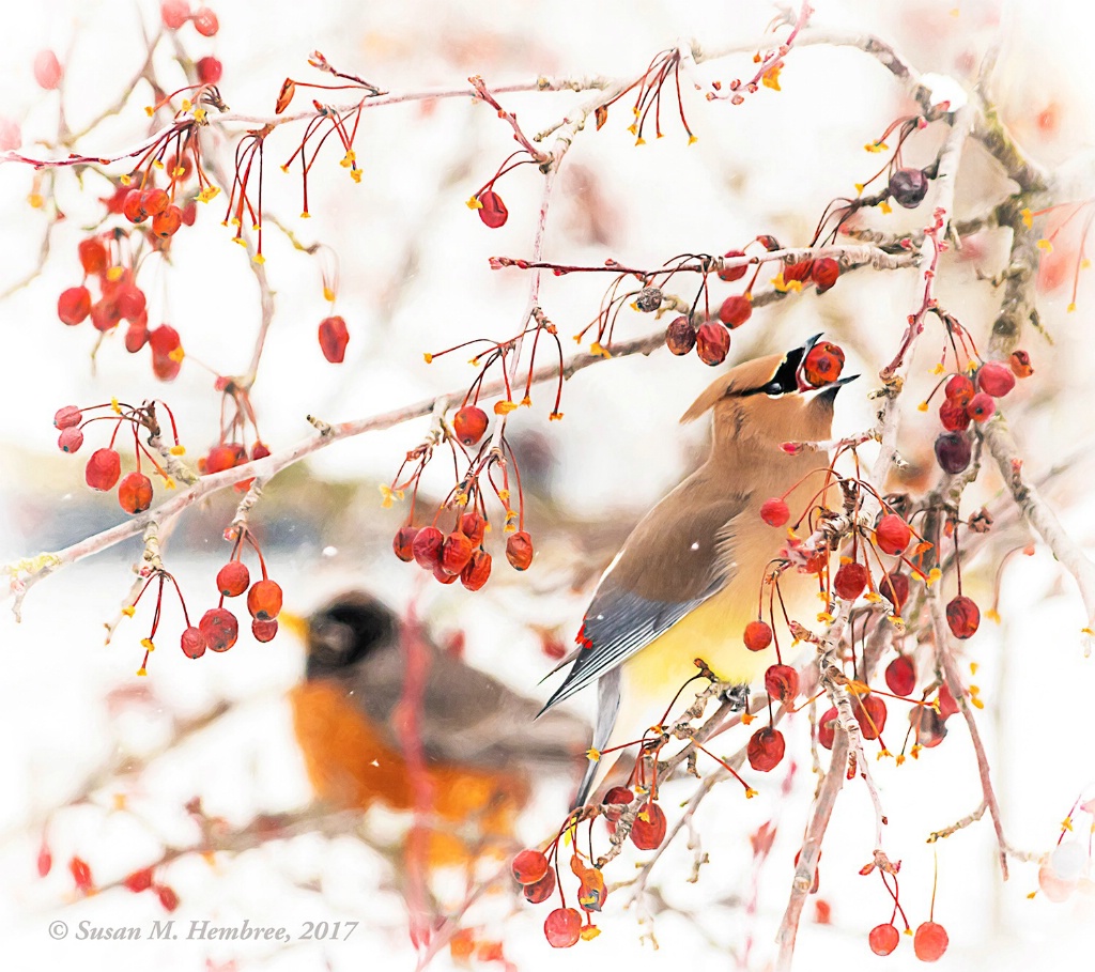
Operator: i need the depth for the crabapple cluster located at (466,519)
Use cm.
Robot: ~36.0 cm
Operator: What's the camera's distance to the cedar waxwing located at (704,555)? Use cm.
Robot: ~39.2 cm
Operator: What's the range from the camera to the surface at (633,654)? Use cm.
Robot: ~39.6 cm
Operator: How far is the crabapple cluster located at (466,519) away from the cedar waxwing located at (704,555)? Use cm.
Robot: ~7.9 cm
